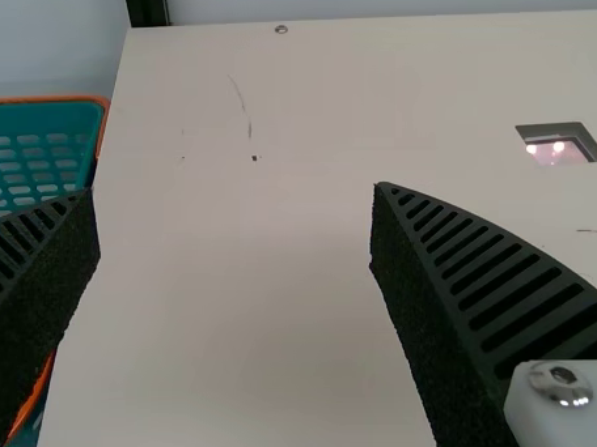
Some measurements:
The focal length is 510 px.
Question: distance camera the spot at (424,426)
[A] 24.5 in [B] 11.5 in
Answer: B

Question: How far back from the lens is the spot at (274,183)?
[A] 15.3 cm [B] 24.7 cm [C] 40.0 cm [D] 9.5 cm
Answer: C

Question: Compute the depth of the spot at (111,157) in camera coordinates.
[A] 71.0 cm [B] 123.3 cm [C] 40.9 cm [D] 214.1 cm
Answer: C

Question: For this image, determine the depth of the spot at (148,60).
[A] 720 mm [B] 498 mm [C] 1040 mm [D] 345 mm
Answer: B

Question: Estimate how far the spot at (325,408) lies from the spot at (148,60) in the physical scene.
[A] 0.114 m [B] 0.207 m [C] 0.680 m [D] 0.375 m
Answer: D

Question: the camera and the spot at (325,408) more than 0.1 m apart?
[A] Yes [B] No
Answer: A

